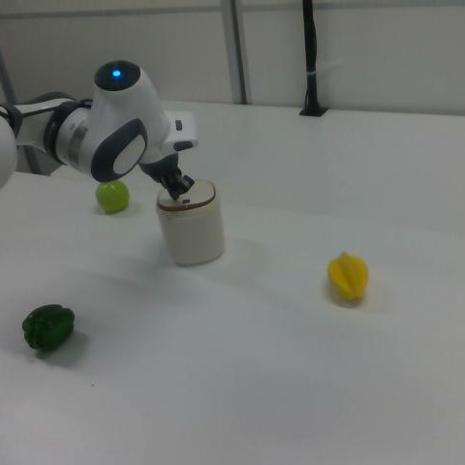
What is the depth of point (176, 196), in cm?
117.0
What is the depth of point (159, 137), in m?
0.966
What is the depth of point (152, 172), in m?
1.048
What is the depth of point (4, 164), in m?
0.699
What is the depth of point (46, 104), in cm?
90.4
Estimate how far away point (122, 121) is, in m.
0.878
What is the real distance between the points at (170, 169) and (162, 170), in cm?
1.6
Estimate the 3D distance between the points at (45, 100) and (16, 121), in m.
0.084
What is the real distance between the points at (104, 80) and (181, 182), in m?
0.273
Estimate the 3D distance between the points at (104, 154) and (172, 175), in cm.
22.0
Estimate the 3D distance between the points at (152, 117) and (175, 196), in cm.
27.3
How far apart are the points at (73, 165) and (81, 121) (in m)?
0.068
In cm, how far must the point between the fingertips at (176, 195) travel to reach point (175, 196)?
1.6
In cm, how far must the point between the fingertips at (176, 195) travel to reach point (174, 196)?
1.7
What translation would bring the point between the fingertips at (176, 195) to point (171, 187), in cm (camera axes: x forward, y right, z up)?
-5.9, -0.4, 1.1
